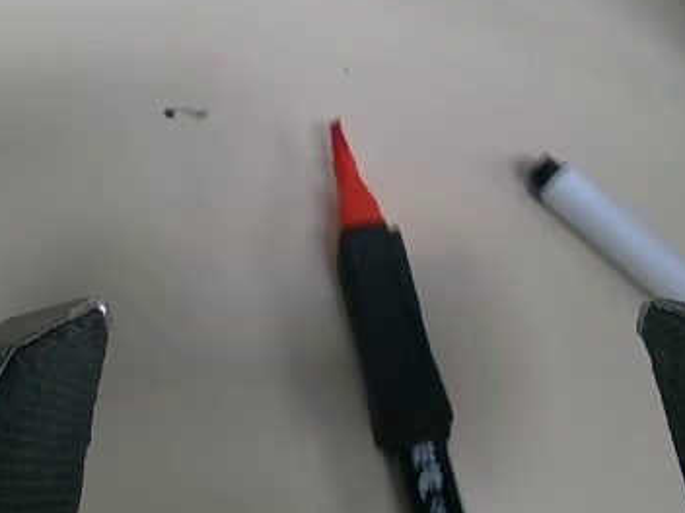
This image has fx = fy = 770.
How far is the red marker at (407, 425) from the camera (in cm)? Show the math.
Actual size ≈ 1.4 cm
Edge pixels: (372, 433), (451, 415)
Size in pixels = √((451 - 372)² + (433 - 415)²) = 81 px
Distance = focal length × actual size / size in pixels = 770 × 1.4 / 81 = 13.3 cm
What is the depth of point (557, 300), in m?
0.156
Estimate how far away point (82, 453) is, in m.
0.092
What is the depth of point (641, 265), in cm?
15.9
